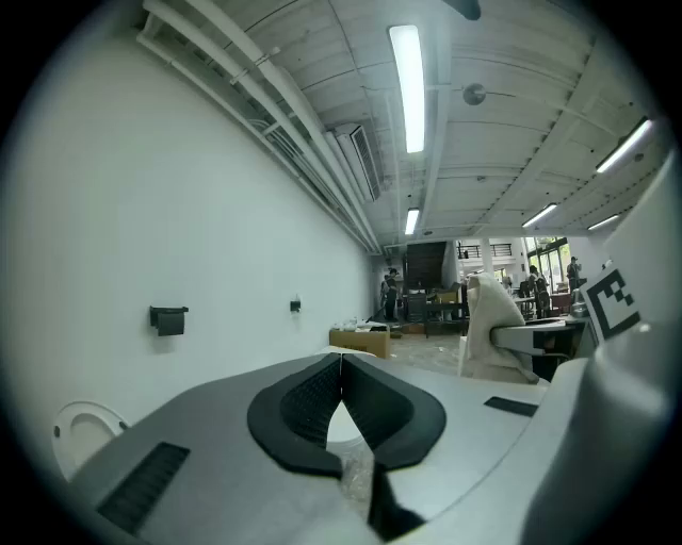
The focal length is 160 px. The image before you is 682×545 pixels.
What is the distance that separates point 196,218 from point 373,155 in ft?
6.774

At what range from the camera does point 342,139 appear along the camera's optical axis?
1395 millimetres

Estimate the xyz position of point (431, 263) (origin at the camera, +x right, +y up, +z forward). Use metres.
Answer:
(2.844, 0.298, 4.678)

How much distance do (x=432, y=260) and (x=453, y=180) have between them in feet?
9.632

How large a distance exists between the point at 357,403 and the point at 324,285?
227.9cm

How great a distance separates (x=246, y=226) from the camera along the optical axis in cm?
115.8

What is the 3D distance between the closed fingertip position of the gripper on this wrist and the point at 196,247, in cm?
113.3

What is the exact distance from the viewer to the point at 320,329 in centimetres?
210.1

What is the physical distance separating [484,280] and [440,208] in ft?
12.333

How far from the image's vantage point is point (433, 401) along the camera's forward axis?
4.8 cm

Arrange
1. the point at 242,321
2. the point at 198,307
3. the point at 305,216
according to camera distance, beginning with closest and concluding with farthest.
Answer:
the point at 198,307 < the point at 242,321 < the point at 305,216

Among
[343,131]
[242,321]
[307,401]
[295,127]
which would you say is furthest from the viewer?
[343,131]

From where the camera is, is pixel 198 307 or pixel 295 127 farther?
pixel 295 127

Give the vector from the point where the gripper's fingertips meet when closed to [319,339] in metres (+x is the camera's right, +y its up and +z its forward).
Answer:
(-0.298, -0.840, 1.955)

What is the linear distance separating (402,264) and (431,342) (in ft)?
7.964

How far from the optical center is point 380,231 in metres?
4.447

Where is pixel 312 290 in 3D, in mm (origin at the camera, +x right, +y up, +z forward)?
(-357, -221, 2030)

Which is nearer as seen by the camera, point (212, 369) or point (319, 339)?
point (212, 369)

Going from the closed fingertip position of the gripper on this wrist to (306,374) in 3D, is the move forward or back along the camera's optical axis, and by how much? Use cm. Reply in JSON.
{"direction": "back", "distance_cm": 3.5}

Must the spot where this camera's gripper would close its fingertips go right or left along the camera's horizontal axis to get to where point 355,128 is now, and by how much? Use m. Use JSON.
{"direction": "right", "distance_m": 0.142}

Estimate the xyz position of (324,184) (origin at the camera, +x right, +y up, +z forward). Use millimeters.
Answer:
(-225, 1227, 2061)

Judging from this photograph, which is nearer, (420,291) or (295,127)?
(295,127)

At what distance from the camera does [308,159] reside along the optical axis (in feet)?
4.907

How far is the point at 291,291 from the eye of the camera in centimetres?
164.6

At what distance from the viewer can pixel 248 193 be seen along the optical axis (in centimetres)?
116.4

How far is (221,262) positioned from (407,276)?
4.858 metres

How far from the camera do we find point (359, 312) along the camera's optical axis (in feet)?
12.782
